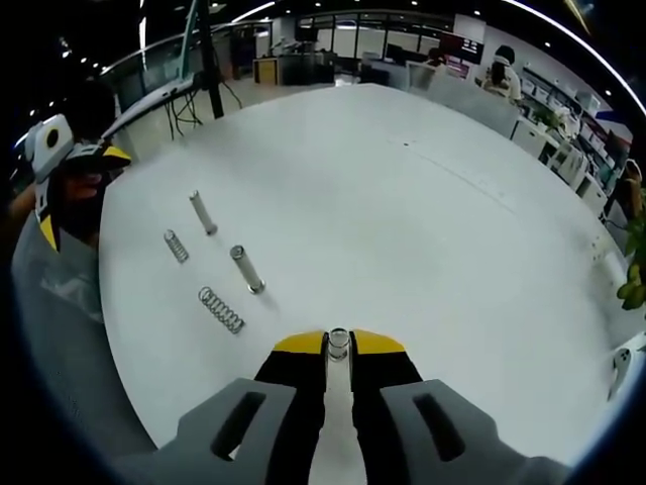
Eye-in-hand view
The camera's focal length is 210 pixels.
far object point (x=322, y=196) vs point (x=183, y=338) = Point (x=322, y=196).
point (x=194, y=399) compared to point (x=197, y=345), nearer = Point (x=194, y=399).
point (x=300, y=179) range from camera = 29.7 cm.
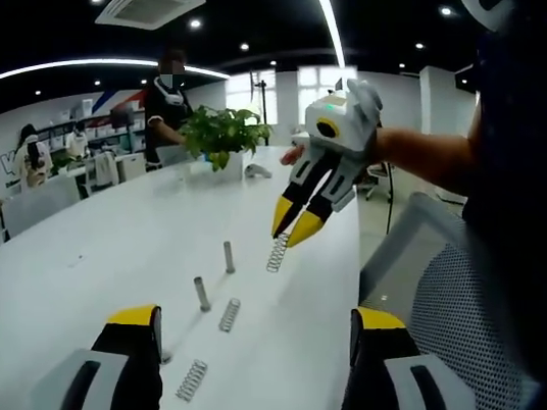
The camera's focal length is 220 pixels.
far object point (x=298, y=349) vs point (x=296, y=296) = Point (x=296, y=296).
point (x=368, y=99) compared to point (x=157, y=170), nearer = Point (x=368, y=99).
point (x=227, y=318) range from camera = 25.8 cm.
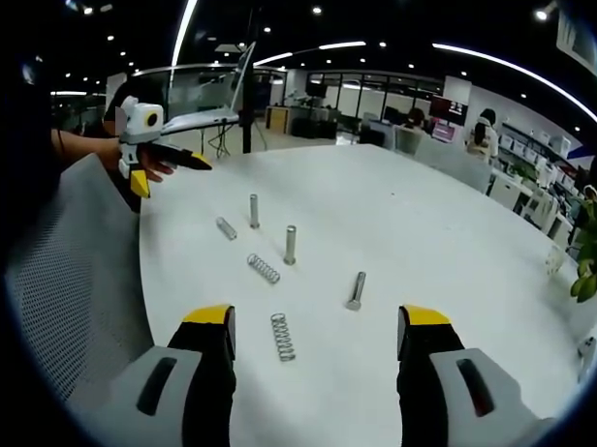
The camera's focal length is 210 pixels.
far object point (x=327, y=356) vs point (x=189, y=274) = Point (x=189, y=274).
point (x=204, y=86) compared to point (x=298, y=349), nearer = Point (x=298, y=349).
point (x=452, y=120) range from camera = 247.8 cm.
